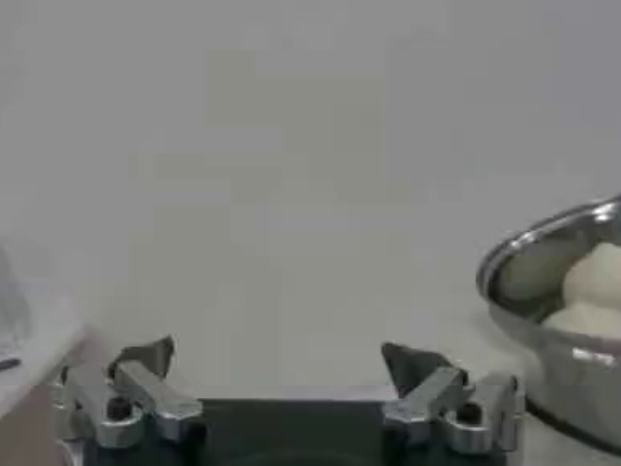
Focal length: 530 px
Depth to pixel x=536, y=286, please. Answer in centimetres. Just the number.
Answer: 50.0
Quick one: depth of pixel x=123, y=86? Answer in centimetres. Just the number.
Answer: 69.8
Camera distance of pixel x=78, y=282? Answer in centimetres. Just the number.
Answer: 75.5
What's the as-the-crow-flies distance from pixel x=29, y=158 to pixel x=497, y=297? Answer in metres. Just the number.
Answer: 0.635
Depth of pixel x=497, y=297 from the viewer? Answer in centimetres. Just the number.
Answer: 45.1
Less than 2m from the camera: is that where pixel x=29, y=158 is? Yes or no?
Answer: yes
